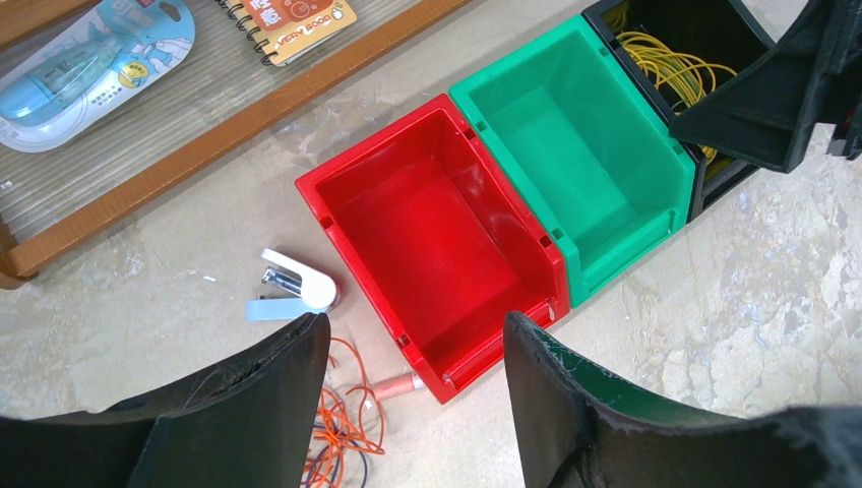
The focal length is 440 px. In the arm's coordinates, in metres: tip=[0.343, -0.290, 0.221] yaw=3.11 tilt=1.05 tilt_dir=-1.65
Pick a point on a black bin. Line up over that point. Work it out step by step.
Black bin: pixel (711, 29)
Where the gripper would land: (406, 333)
Gap right in the picture ≈ 0.245 m
Gap up in the picture ≈ 0.247 m
Picture right, in the arm's axes = (cos(yaw), sin(yaw)) = (cos(3.11), sin(3.11)) = (-1.000, 0.032)
Picture up, in the arm's axes = (-sin(yaw), cos(yaw)) = (-0.032, -1.000)
Move = gap right × picture right + gap up × picture up = 0.245 × (-1.000, 0.032) + 0.247 × (-0.032, -1.000) = (-0.253, -0.239) m
Goal = tip + move = (0.343, -0.290) + (-0.253, -0.239) = (0.090, -0.529) m
Length of the move = √((-0.253)² + (-0.239)²) = 0.348 m
Already lined up (within 0.02 m)? 0.348 ≥ 0.02, so no
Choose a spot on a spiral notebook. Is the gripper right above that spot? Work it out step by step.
Spiral notebook: pixel (286, 25)
Where the gripper would land: (406, 333)
Gap right in the picture ≈ -0.101 m
Gap up in the picture ≈ 0.241 m
Picture right, in the arm's axes = (cos(yaw), sin(yaw)) = (cos(3.11), sin(3.11)) = (-1.000, 0.032)
Picture up, in the arm's axes = (-sin(yaw), cos(yaw)) = (-0.032, -1.000)
Move = gap right × picture right + gap up × picture up = -0.101 × (-1.000, 0.032) + 0.241 × (-0.032, -1.000) = (0.093, -0.244) m
Goal = tip + move = (0.343, -0.290) + (0.093, -0.244) = (0.436, -0.534) m
Length of the move = √(0.093² + (-0.244)²) = 0.261 m
Lined up (within 0.02 m)? 0.261 ≥ 0.02, so no
